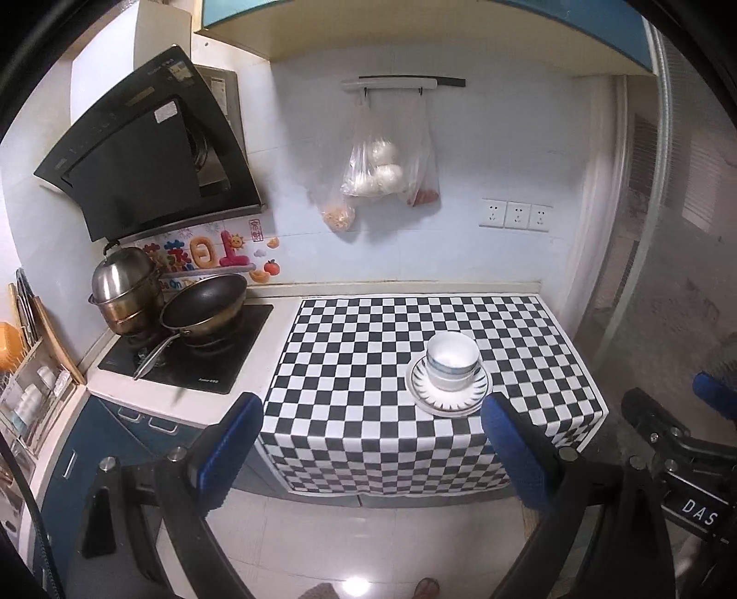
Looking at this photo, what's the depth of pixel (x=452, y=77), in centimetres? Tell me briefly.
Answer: Approximately 54.3 centimetres.
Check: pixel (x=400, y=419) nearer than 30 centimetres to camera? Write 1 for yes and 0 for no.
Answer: 0
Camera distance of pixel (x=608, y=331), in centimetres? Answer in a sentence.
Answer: It's roughly 64.0 centimetres from the lens.
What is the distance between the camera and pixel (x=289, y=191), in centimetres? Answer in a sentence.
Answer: Pixel (x=289, y=191) sits about 79.2 centimetres away.
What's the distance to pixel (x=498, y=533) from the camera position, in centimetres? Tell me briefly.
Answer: Roughly 84.6 centimetres.
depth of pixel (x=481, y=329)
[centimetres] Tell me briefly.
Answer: Approximately 79.7 centimetres.
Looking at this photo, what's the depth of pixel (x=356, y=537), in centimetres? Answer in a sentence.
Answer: I'd say 91.6 centimetres.
